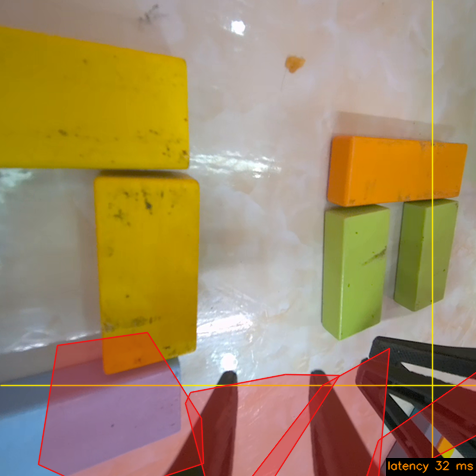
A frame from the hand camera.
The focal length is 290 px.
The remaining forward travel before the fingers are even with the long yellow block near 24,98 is 1 cm.
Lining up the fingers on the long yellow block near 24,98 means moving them 6 cm left and 8 cm up.
